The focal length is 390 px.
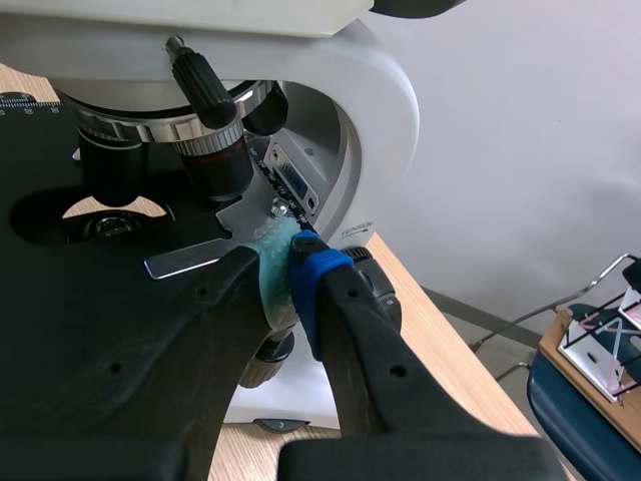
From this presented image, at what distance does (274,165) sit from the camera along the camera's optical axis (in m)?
0.228

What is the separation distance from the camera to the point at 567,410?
868mm

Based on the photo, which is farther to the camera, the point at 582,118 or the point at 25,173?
the point at 582,118

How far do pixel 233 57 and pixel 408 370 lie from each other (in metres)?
0.093

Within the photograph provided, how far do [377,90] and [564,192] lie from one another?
1.091 meters

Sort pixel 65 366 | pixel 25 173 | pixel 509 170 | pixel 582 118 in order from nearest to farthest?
pixel 65 366
pixel 25 173
pixel 582 118
pixel 509 170

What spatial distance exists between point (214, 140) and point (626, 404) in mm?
1159

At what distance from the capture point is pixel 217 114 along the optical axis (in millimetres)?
86

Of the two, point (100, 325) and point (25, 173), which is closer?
point (100, 325)

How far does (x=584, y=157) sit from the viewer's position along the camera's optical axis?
95.9 centimetres

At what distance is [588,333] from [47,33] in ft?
3.840

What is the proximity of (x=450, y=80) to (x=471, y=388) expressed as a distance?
71.2 cm

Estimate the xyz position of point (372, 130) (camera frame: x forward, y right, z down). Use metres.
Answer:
(0.160, 0.018, -0.044)

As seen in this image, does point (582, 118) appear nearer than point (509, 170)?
Yes

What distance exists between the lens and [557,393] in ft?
2.924

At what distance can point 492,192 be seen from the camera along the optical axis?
1.087 meters

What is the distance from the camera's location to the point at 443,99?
0.918m

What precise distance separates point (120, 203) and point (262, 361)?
97mm

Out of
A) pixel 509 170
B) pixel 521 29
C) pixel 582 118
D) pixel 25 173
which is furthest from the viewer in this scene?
pixel 509 170

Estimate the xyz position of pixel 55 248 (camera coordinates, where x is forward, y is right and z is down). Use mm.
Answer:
(136, -96, 3)

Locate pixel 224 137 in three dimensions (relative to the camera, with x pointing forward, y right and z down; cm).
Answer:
(12.8, -3.3, -3.3)

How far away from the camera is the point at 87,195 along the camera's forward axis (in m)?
0.161

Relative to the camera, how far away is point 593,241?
113.3 centimetres
